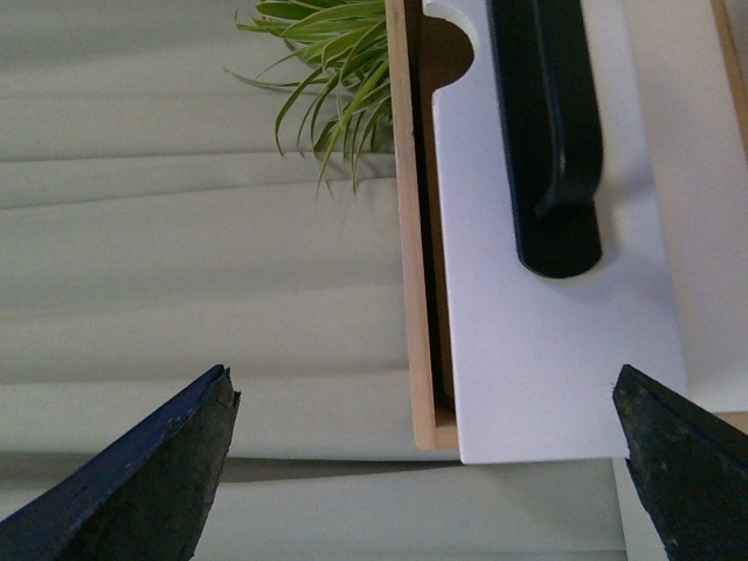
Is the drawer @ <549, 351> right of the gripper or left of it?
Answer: Going by the photo, right.
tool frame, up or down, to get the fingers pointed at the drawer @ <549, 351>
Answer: It's down.
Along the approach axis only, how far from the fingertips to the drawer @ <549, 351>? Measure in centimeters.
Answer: That'd be 4.8 centimetres.
